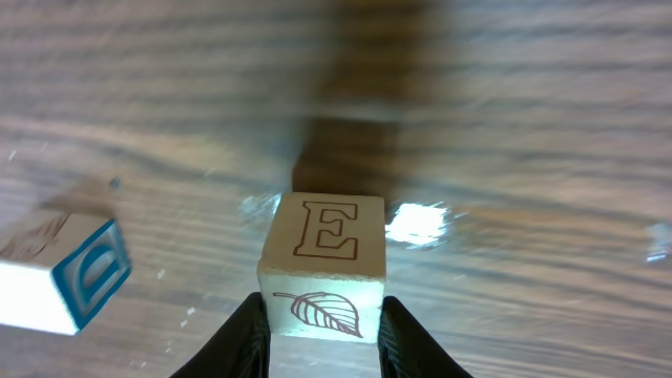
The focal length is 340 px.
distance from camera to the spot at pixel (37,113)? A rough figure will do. 11 cm
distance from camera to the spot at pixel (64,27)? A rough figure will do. 9 cm
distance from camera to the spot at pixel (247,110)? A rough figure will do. 10 cm
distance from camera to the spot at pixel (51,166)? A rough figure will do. 12 cm
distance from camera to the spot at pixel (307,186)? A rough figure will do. 11 cm
